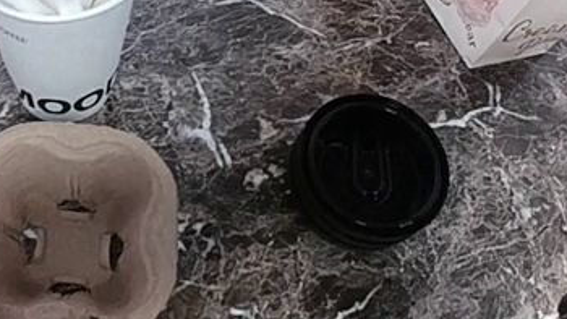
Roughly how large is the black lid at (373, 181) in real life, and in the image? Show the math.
True span ≈ 8.8 cm
Edges: (333, 100), (402, 238)
Span in the image = √((402 - 333)² + (238 - 100)²) = 154 px
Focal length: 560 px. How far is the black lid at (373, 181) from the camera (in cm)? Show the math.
Depth = focal length · true span / span in the image = 560 · 8.8 / 154 = 32.0 cm
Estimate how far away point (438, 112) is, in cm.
40.2
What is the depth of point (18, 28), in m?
0.227
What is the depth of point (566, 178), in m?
0.405
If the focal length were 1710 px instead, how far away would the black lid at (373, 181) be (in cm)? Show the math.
Depth = focal length · true span / span in the image = 1710 · 8.8 / 154 = 97.7 cm
